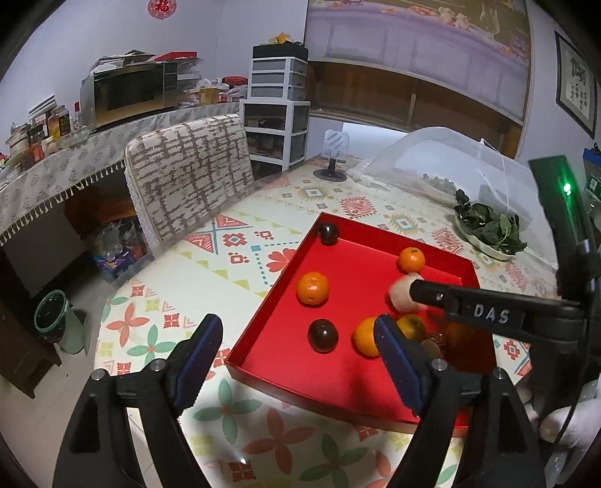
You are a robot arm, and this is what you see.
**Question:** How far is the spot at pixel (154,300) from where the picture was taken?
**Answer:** 21.0 cm

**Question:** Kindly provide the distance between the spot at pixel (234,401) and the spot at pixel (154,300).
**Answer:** 13.8 cm

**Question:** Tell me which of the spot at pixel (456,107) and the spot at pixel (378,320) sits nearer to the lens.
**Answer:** the spot at pixel (378,320)

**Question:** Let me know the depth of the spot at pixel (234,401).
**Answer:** 14.8 cm

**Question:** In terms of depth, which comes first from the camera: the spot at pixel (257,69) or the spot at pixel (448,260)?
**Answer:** the spot at pixel (448,260)

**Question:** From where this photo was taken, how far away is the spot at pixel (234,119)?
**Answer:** 57.6 cm

